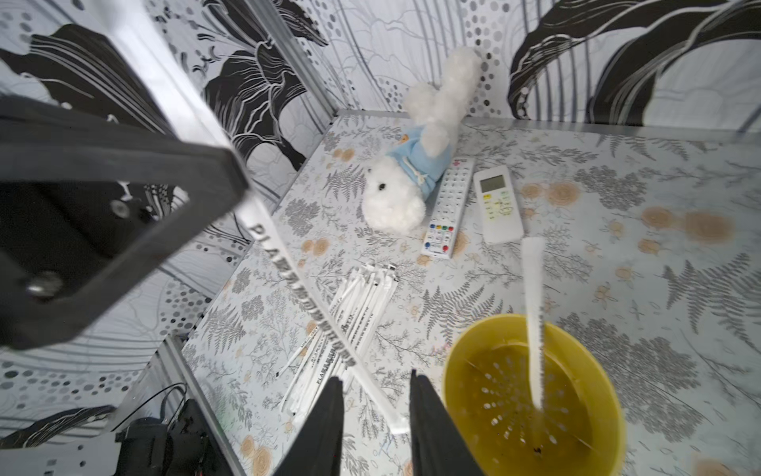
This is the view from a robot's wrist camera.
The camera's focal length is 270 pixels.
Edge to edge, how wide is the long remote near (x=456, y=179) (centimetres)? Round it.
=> About 5 centimetres, judging by the image.
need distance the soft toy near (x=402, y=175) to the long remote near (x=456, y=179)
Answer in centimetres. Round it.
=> 10 centimetres or so.
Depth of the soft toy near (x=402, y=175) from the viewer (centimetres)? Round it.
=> Roughly 43 centimetres from the viewpoint.
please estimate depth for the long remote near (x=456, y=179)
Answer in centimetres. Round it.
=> Its depth is about 46 centimetres.
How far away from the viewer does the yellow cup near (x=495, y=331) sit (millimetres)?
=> Close to 251 millimetres.
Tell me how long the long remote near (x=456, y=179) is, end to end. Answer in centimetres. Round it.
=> I'd guess 18 centimetres.
